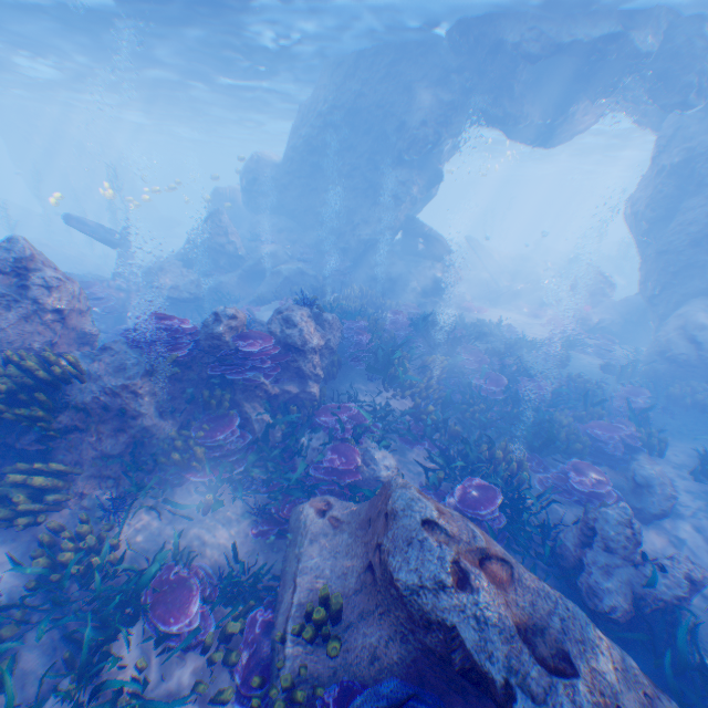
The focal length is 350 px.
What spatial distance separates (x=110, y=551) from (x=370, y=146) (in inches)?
791

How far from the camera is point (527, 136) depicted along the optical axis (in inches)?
731

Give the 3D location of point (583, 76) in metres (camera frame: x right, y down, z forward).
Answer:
(9.23, -11.14, 14.23)

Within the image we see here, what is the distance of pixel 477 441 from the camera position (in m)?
9.20

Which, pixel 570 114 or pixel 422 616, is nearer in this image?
pixel 422 616

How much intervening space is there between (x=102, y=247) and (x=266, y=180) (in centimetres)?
2576

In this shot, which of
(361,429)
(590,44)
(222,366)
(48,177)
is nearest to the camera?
(222,366)

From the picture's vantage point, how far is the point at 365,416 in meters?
8.73

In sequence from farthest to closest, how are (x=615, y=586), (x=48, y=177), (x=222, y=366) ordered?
(x=48, y=177), (x=222, y=366), (x=615, y=586)

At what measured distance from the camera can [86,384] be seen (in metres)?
6.52

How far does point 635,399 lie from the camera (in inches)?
476

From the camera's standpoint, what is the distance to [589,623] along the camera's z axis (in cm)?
400

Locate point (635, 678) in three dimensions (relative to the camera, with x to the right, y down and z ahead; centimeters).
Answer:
(300, 346, 377)

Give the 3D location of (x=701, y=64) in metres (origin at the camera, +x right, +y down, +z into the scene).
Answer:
(12.32, -10.24, 12.53)

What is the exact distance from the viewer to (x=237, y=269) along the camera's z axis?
20.1 metres

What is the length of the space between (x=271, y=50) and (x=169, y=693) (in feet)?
78.0

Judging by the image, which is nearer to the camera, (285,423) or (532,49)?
(285,423)

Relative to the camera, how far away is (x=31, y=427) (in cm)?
612

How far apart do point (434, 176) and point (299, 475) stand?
712 inches

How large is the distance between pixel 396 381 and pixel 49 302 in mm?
8192

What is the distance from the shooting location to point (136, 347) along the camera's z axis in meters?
7.19

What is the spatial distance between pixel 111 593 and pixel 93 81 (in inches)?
1338

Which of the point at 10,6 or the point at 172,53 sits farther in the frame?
the point at 172,53
